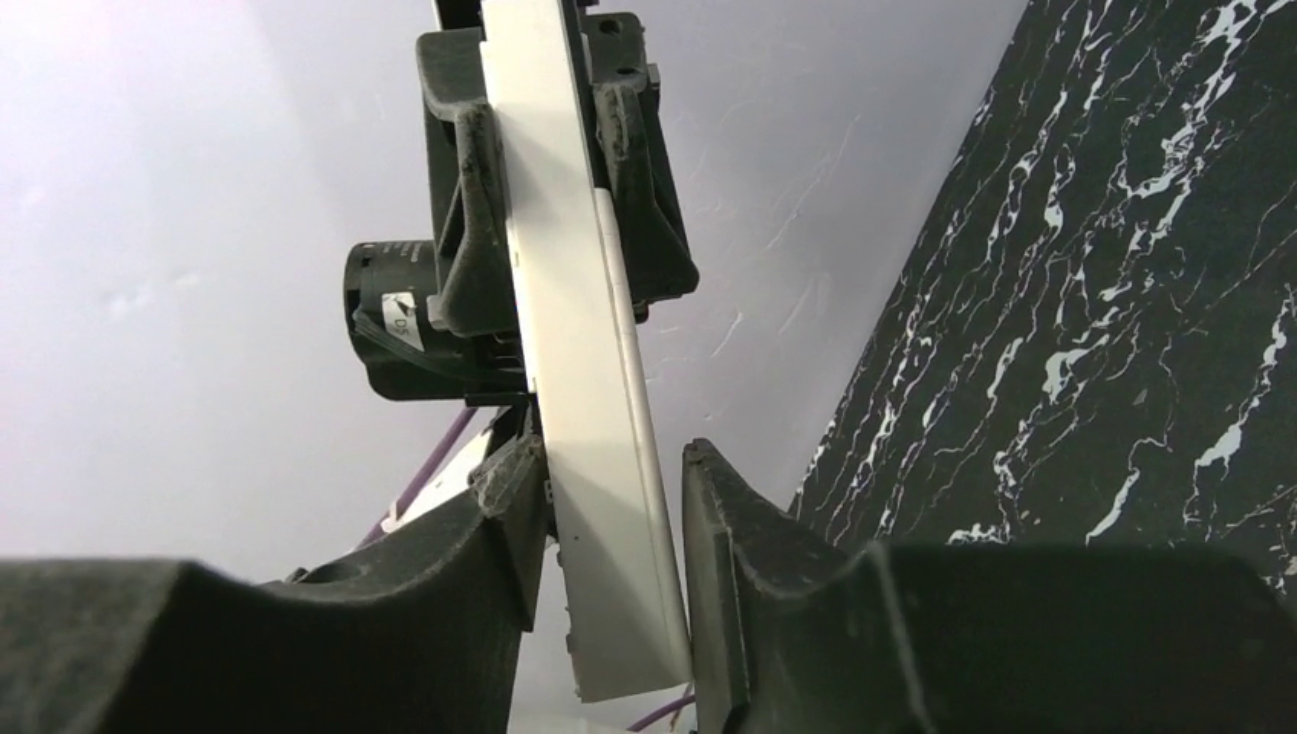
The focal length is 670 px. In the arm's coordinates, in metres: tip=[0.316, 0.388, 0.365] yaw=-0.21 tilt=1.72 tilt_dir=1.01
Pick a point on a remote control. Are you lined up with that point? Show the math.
Remote control: at (589, 384)
Where the gripper would land, going straight down: right of the picture
Error right in the picture ≈ 0.020 m (as if seen from straight overhead; perspective puts the point's pixel left of the landing spot)
Error up in the picture ≈ -0.010 m
Picture right, in the arm's axes = (cos(yaw), sin(yaw)) = (cos(-0.21), sin(-0.21)) = (0.978, -0.208)
Picture up, in the arm's axes = (-sin(yaw), cos(yaw)) = (0.208, 0.978)
Move = error right × picture right + error up × picture up = 0.020 × (0.978, -0.208) + (-0.010) × (0.208, 0.978) = (0.017, -0.014) m
New position = tip + move = (0.316, 0.388) + (0.017, -0.014) = (0.333, 0.374) m
Length of the move = √(0.017² + (-0.014)²) = 0.022 m
Lined up (within 0.02 m)? 0.022 ≥ 0.02, so no
